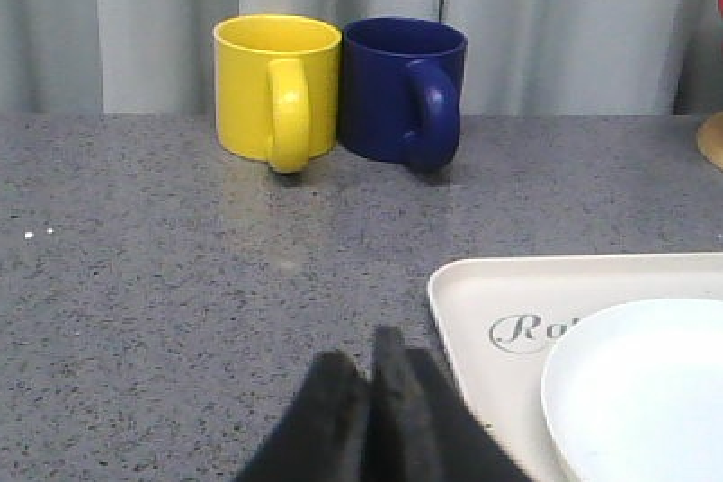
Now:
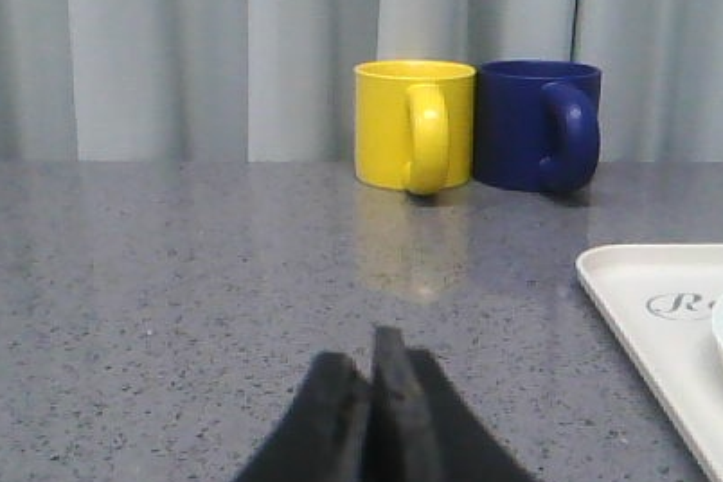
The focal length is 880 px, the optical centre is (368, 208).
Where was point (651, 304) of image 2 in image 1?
[494, 331]
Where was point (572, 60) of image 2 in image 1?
[440, 17]
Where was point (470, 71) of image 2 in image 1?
[335, 37]
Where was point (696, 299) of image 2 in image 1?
[536, 323]
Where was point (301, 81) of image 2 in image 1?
[158, 33]
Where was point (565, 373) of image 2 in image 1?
hidden
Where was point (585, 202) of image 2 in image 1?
[446, 178]
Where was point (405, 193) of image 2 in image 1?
[267, 167]
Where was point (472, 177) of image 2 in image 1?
[336, 142]
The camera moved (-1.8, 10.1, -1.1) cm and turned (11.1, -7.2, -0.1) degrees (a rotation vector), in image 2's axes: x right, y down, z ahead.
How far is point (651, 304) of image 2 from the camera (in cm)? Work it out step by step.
In image 1: (494, 331)
Lens distortion: small
Corrected for the turn = (494, 331) rotated by (-11.1, 7.2, 0.1) degrees = (619, 519)
Shift in y = 519 − 304 = 215 px
Pixels from centre = 519 − 208 = 311 px
Depth = (focal length × move down − pixels from centre × move ahead) / shift = (880 × 10.1 − 311 × (-1.1)) / 215 = (8888 − (-342.1)) / 215 = 9230.1 / 215 = 42.9 cm
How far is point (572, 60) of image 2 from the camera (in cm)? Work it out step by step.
In image 1: (440, 17)
Lens distortion: small
Corrected for the turn = (440, 17) rotated by (-11.1, 7.2, 0.1) degrees = (551, 189)
Shift in y = 189 − 60 = 129 px
Pixels from centre = 189 − 208 = -19 px
Depth = (focal length × move down − pixels from centre × move ahead) / shift = (880 × 10.1 − (-19) × (-1.1)) / 129 = (8888 − 20.9) / 129 = 8867.1 / 129 = 68.7 cm
